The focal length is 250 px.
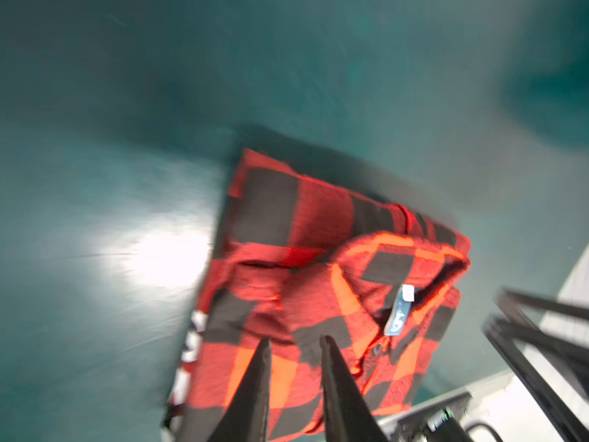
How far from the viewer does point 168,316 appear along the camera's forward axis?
165mm

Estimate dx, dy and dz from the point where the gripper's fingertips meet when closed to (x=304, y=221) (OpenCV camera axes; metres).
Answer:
(0.005, -0.049, 0.045)

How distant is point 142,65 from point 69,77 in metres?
0.029

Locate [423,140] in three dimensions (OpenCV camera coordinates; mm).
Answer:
(103, -60, 193)

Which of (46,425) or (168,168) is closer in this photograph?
(168,168)

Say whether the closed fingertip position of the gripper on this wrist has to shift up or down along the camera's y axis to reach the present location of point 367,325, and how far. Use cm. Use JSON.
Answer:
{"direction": "down", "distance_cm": 2.1}

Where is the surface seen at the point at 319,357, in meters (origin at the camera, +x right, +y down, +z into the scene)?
(0.017, 0.085, 0.167)

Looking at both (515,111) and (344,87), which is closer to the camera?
(344,87)

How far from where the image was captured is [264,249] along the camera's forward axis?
137 millimetres

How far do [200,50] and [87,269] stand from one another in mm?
122

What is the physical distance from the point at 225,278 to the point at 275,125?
0.285 feet

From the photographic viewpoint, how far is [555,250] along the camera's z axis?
15.30 inches

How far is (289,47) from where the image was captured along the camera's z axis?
132 millimetres

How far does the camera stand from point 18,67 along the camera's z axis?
98 mm

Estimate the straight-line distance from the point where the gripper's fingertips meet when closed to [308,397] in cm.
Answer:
11.1

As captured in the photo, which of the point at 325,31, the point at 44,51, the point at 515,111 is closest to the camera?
the point at 44,51

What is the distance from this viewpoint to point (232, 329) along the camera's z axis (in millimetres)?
146

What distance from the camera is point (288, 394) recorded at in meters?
0.171

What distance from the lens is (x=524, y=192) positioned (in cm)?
28.5

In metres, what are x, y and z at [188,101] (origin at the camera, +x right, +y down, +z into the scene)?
(-0.053, -0.056, 0.124)

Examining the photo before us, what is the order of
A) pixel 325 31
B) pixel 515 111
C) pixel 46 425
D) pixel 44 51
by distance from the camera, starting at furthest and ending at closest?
pixel 515 111 > pixel 46 425 > pixel 325 31 > pixel 44 51

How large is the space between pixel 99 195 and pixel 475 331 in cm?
48.6

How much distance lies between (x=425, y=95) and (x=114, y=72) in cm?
19.0

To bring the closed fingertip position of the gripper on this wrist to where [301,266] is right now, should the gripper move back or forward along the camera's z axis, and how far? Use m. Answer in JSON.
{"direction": "forward", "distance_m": 0.055}

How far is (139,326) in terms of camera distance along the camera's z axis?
16.0 centimetres
